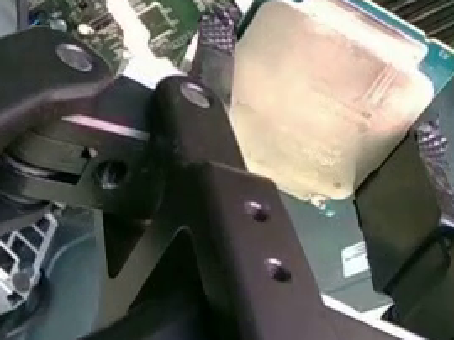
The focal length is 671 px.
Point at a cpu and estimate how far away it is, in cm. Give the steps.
Pixel: (332, 85)
Opposite edges: (236, 42), (398, 137)
Apparent size = √((398 - 236)² + (137 - 42)²) = 188 px
Physical size ≈ 4.2 cm
Depth = focal length × physical size / apparent size = 671 × 4.2 / 188 = 15.0 cm
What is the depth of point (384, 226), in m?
0.144
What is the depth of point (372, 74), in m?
0.139
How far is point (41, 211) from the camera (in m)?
0.101
